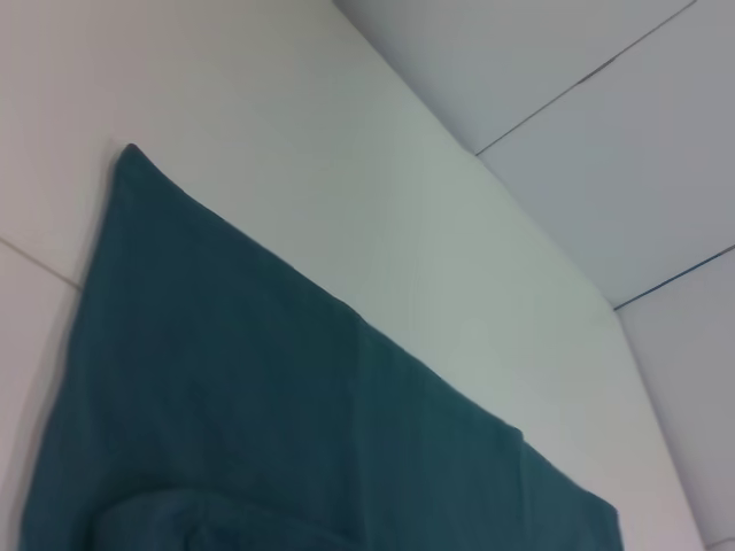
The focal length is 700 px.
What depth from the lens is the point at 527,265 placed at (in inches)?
34.74

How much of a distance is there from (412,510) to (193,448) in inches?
6.14

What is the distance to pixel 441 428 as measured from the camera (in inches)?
18.86

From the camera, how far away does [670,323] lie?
3.500ft

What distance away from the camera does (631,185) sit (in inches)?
38.73

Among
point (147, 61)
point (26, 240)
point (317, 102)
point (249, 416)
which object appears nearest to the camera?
point (26, 240)

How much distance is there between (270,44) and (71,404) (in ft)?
1.368

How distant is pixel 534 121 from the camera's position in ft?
3.021

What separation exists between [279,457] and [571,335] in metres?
0.613

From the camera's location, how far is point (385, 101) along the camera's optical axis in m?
0.768

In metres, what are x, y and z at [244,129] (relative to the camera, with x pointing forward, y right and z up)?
(0.482, -0.080, 0.104)

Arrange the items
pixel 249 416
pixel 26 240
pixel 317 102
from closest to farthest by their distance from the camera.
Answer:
pixel 26 240 < pixel 249 416 < pixel 317 102

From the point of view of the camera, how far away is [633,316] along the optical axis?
111.9cm

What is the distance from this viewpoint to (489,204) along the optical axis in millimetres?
886

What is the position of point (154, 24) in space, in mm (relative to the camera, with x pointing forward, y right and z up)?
(461, -134, 167)

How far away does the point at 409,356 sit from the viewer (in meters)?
0.499

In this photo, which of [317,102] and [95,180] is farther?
[317,102]

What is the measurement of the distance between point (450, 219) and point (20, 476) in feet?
1.825

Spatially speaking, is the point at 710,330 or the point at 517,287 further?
the point at 710,330

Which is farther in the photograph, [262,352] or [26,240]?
[262,352]

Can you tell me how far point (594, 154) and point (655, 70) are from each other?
12.9 cm

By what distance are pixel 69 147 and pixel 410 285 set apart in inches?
11.86

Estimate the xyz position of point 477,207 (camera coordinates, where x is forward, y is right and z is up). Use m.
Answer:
(0.838, 0.140, 0.088)
